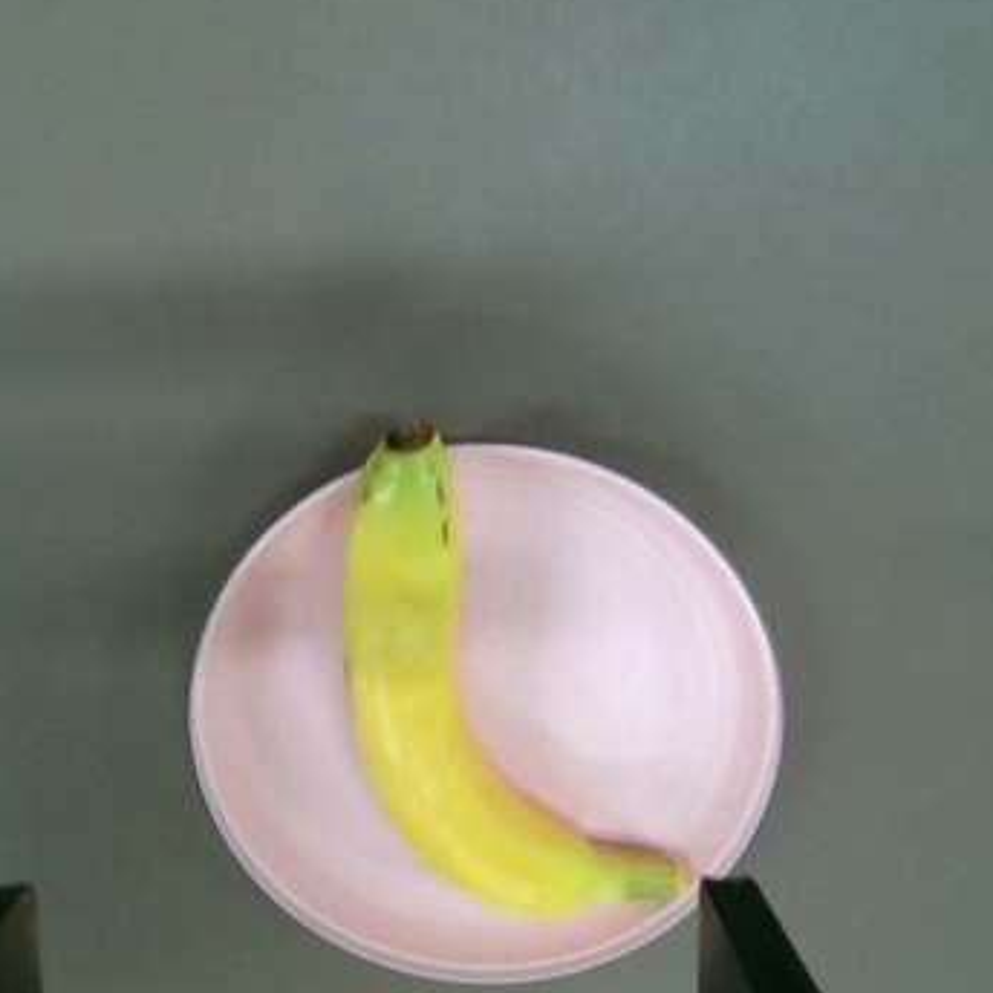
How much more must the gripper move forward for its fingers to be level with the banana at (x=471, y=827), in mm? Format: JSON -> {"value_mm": 213}
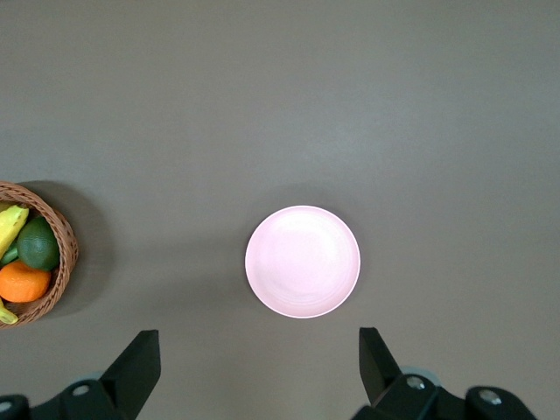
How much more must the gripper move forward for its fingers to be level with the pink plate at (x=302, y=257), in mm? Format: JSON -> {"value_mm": 429}
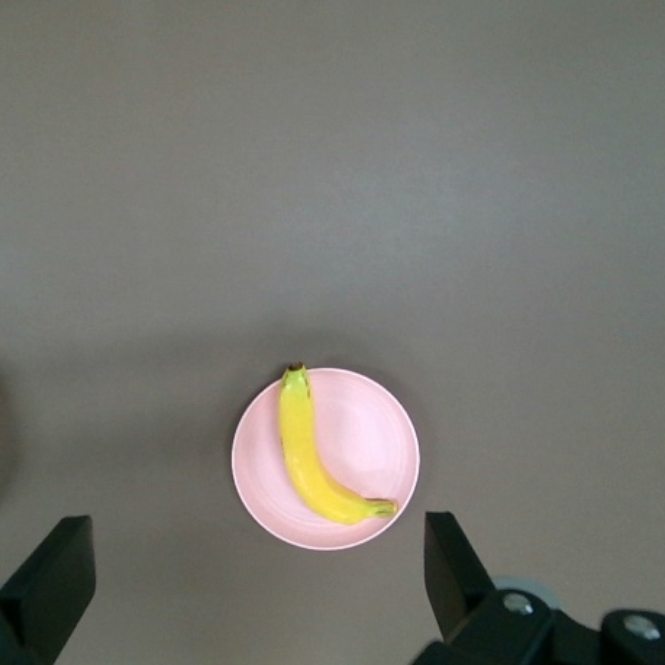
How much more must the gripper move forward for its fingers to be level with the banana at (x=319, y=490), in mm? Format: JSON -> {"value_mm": 404}
